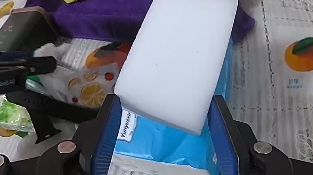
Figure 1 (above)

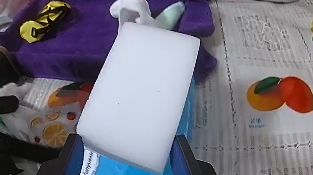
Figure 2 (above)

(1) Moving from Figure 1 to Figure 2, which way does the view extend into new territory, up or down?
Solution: up
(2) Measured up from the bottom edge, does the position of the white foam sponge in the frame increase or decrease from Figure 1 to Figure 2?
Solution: decrease
